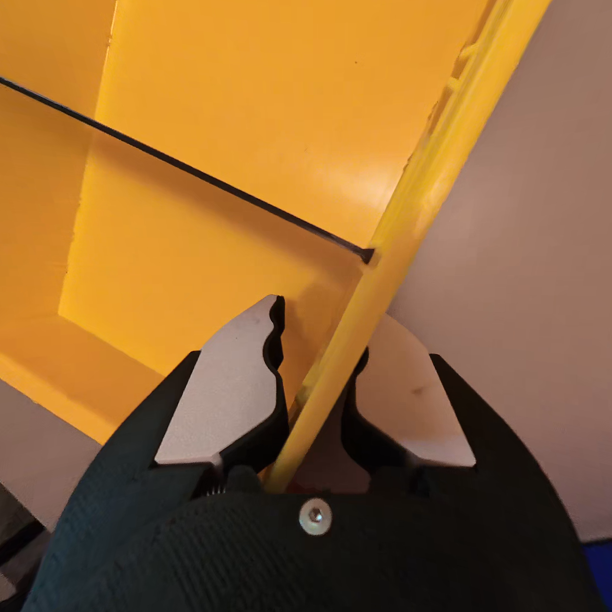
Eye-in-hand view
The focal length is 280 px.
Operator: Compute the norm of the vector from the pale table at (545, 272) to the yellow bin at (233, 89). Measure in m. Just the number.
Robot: 0.18
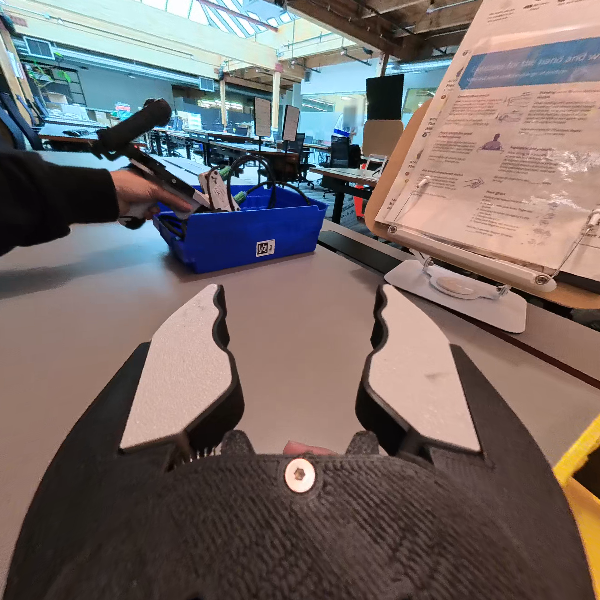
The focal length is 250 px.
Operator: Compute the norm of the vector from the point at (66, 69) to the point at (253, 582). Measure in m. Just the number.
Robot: 7.78
